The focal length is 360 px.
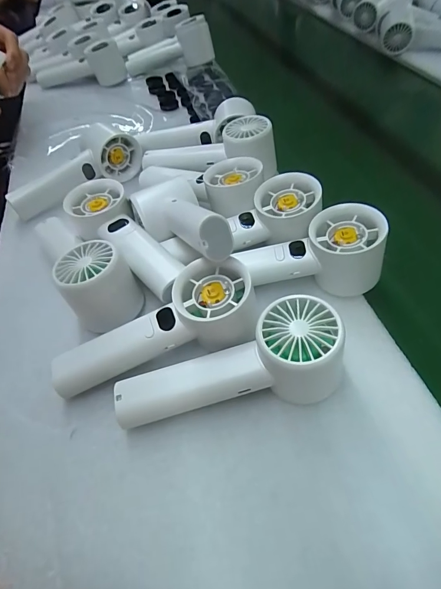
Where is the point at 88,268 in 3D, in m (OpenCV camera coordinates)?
(-0.102, -0.020, 0.278)

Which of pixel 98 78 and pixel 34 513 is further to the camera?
pixel 98 78

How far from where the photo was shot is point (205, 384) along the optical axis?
0.789 ft

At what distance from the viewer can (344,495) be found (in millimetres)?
212

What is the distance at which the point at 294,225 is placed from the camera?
30.3cm

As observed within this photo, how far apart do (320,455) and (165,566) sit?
10.9 cm

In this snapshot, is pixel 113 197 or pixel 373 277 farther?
pixel 113 197

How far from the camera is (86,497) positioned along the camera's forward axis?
8.92 inches

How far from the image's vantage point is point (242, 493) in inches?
8.67

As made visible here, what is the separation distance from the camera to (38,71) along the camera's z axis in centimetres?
65.9

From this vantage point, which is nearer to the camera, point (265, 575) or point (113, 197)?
point (265, 575)

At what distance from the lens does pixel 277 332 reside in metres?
0.227

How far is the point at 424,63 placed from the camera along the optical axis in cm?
66.4

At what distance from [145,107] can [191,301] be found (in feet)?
1.520

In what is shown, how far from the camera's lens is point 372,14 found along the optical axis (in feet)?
2.289

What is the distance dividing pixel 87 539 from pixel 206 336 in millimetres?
141

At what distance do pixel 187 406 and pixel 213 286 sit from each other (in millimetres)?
86

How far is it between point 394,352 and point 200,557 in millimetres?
189

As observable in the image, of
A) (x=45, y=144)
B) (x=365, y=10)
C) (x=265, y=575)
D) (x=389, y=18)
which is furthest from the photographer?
(x=365, y=10)

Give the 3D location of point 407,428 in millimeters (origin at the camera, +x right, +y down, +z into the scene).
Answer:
(121, 87, 232)

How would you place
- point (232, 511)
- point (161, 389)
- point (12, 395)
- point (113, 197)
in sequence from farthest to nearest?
point (113, 197), point (12, 395), point (161, 389), point (232, 511)

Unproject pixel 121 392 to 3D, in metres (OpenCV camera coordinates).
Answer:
(-0.068, 0.066, 0.245)

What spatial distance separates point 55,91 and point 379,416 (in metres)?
0.724
